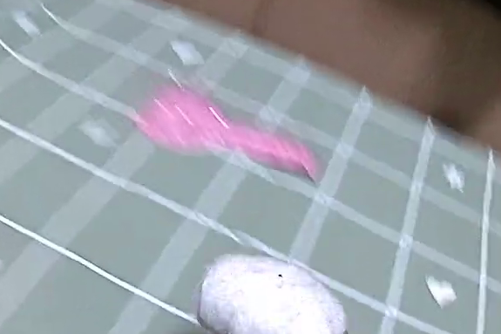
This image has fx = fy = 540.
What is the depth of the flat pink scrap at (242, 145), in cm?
29.3
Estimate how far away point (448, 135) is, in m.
0.35
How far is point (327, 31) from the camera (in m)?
0.35
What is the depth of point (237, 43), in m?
0.35
